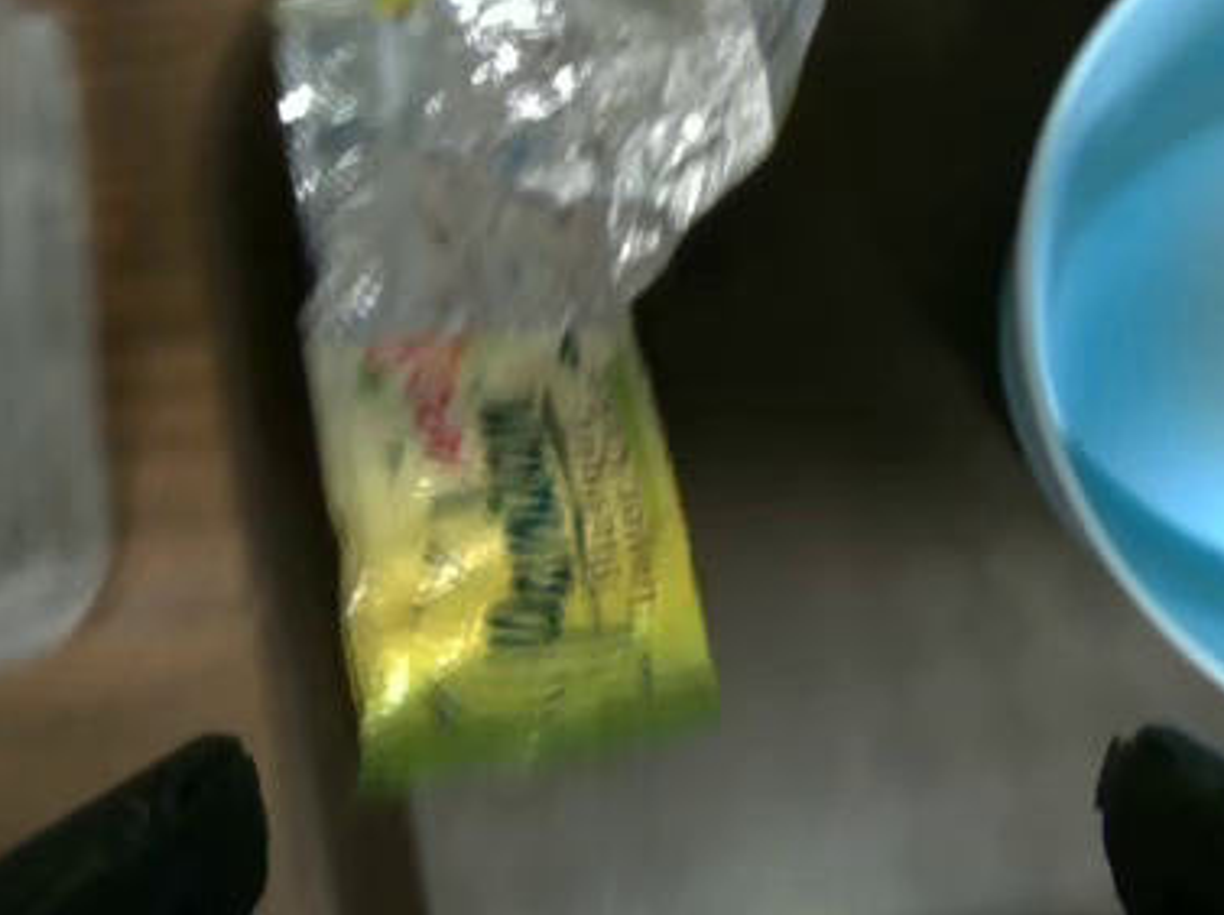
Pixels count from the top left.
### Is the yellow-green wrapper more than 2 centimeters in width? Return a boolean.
true

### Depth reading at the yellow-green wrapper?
16.8 centimeters

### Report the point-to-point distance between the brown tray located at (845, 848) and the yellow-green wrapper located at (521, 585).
7.1 centimeters

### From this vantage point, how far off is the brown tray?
17.7 centimeters

